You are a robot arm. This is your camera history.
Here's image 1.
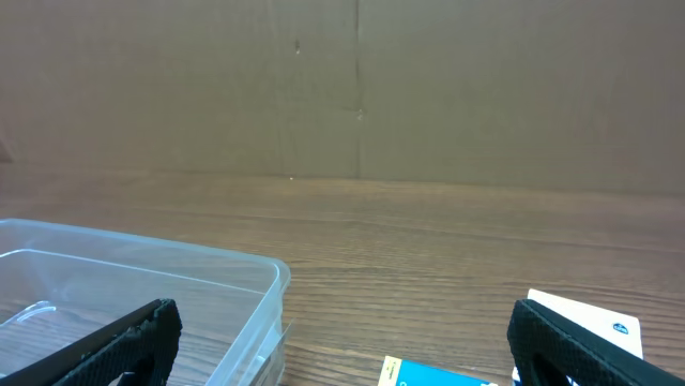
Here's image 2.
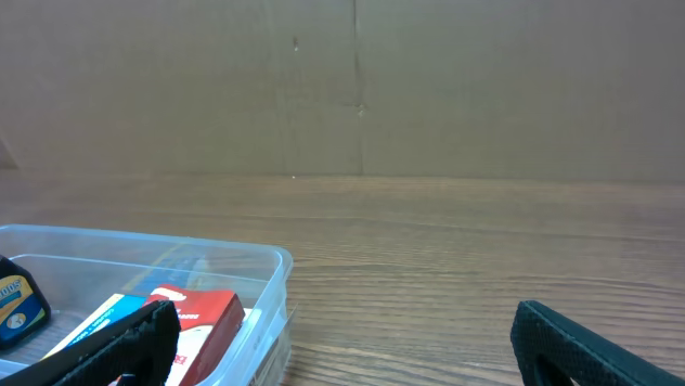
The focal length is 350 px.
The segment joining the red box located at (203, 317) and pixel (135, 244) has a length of 116 mm.
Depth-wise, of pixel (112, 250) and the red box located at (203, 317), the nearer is the red box located at (203, 317).
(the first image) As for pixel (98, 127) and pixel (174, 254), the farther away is pixel (98, 127).
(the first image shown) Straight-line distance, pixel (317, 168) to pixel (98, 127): 469 mm.
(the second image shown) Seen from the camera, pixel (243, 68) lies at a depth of 604 mm.
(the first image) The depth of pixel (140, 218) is 544 mm.
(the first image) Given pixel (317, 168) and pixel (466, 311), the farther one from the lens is pixel (317, 168).
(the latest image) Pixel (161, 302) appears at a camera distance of 90 mm.
